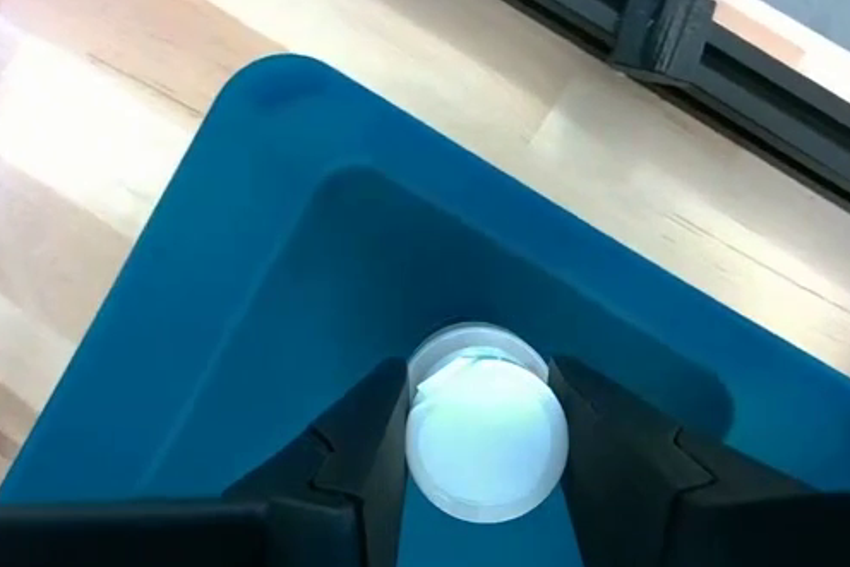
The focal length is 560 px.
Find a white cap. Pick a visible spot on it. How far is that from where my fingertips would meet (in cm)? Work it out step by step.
Where the fingertips would meet: at (491, 384), depth ~ 10.9 cm
White cap: at (487, 441), depth ~ 9.0 cm
Ahead = object depth - fingertip depth = 9.0 - 10.9 = -1.9 cm
Right of the fingertips ~ -0.3 cm
Down from the fingertips ~ 0.6 cm
Distance = sqrt(ahead**2 + right**2 + down**2) = sqrt((-1.9)**2 + (-0.3)**2 + 0.6**2) = 2.0 cm
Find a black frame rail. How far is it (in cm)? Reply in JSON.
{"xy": [643, 28], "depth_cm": 16.3}
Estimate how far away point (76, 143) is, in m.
0.20
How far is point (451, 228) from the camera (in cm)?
18.8
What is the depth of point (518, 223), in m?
0.18
